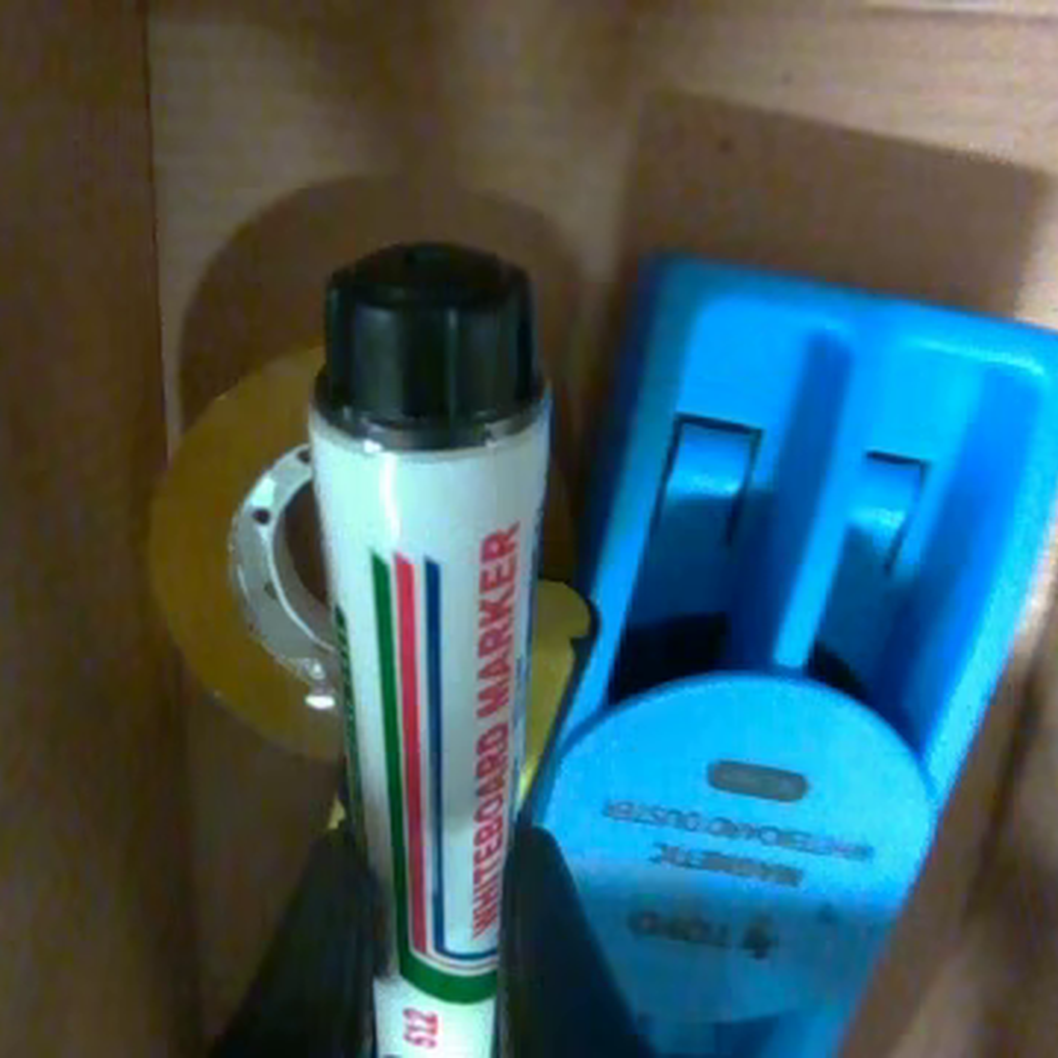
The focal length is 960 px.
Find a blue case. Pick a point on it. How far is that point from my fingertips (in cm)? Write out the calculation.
Where the fingertips would meet: at (439, 876), depth: about 9.5 cm
Blue case: at (844, 421), depth: about 11.0 cm
Forward = object depth - fingertip depth = 11.0 - 9.5 = 1.5 cm
Right of the fingertips: about 4.7 cm
Down from the fingertips: about -4.7 cm
Total distance = sqrt(forward^2 + right^2 + down^2) = sqrt(1.5^2 + 4.7^2 + (-4.7)^2) = 6.8 cm
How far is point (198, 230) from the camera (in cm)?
12.7
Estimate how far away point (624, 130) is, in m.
0.122
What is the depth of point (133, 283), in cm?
11.9
